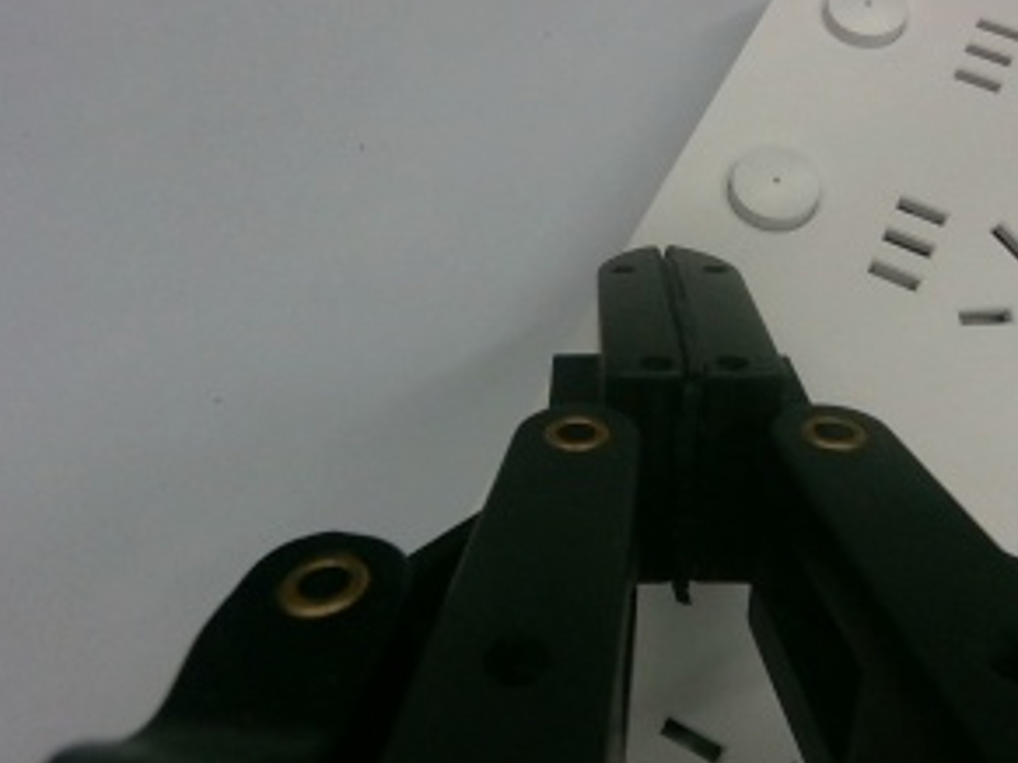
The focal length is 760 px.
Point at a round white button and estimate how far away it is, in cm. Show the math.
Location: (862, 1)
Edges: (827, 12), (907, 12)
Size in the image = 907 − 827 = 80 px
True size ≈ 1.5 cm
Distance = focal length × true size / size in the image = 760 × 1.5 / 80 = 14.2 cm
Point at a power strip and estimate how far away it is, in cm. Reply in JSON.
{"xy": [904, 169], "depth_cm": 12.6}
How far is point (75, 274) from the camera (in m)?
0.158
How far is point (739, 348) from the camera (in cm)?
8.6
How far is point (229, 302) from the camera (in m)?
0.154
